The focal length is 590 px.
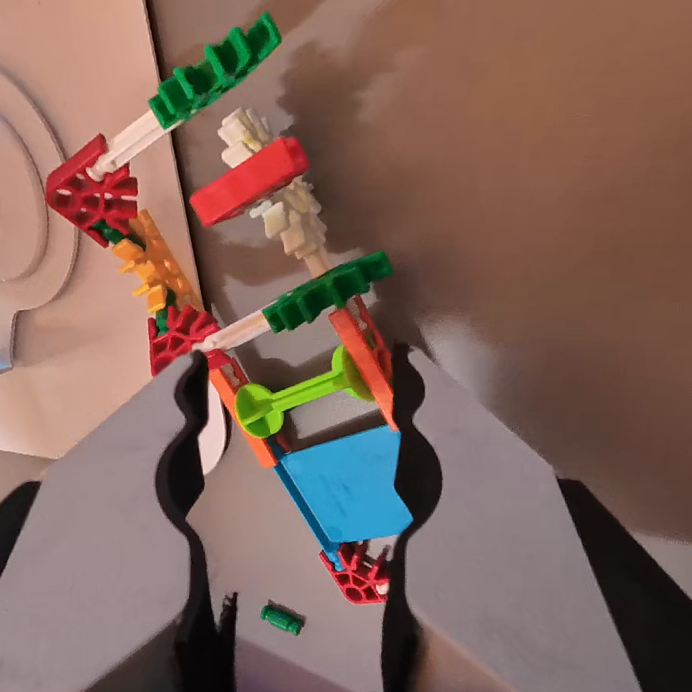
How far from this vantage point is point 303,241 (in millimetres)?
151

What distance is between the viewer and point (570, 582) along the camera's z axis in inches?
2.93

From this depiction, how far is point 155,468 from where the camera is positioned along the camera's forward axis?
9.0 cm

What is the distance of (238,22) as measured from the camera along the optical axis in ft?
0.543

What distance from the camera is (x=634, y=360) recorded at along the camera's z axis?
0.150 m

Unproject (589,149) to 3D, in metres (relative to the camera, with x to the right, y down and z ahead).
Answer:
(0.053, -0.042, 0.142)

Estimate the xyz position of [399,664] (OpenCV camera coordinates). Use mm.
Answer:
(7, 42, 73)

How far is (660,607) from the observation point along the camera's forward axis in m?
0.072

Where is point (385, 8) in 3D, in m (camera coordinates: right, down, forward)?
(0.008, -0.078, 0.151)

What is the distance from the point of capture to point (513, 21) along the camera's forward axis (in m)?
0.141

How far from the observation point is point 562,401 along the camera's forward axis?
0.525 ft

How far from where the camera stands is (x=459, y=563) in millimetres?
76
